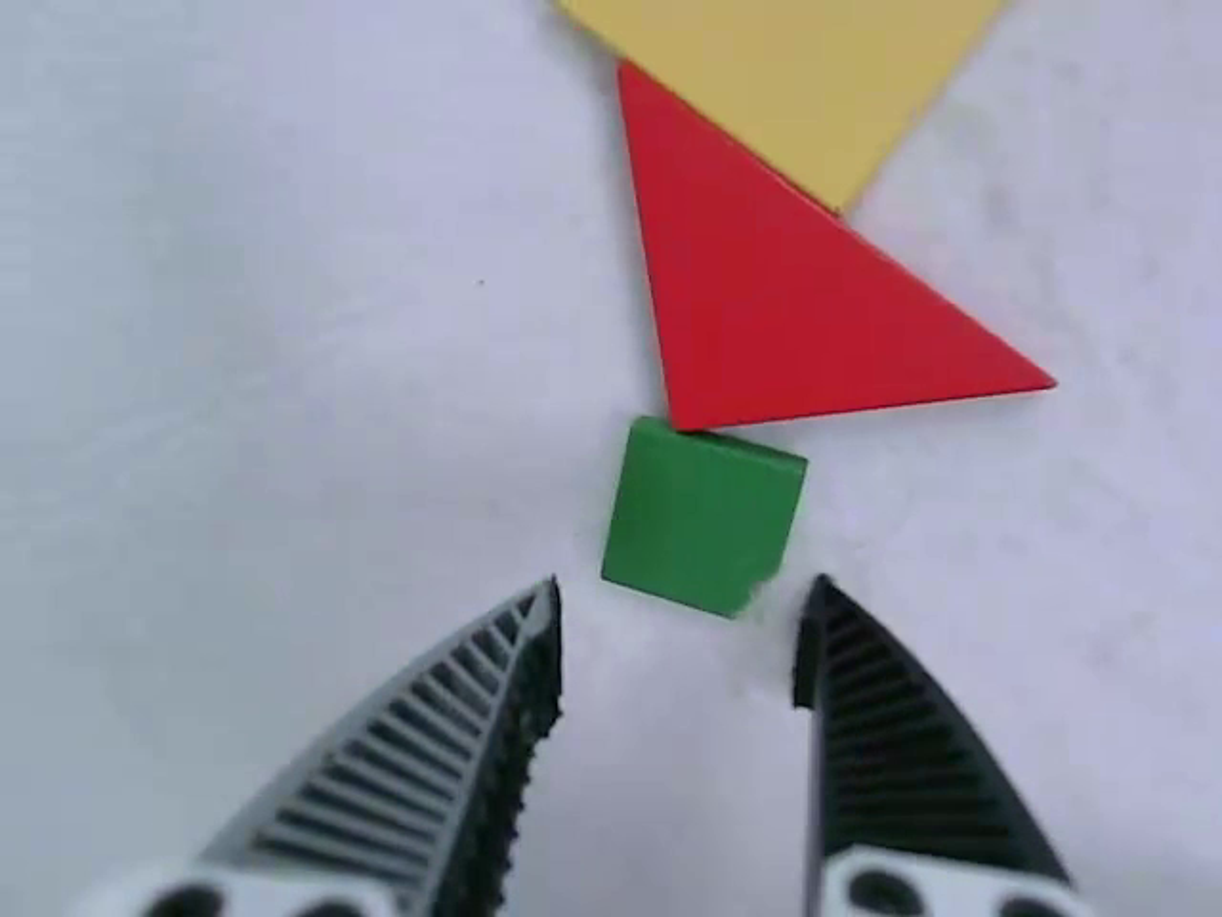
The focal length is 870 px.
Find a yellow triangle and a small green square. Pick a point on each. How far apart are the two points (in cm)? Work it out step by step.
Yellow triangle: pixel (793, 65), depth ≈ 14.0 cm
Small green square: pixel (701, 518), depth ≈ 16.3 cm
Difference across the image ≈ 7.6 cm
Depth difference = 16.3 − 14.0 = 2.3 cm
Distance = √(difference across the image² + depth difference²) = √(7.6² + 2.3²) = 7.9 cm
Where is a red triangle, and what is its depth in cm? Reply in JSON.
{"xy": [793, 308], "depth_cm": 15.2}
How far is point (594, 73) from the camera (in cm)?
15.6
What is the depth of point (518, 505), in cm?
18.5
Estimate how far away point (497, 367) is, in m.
0.178
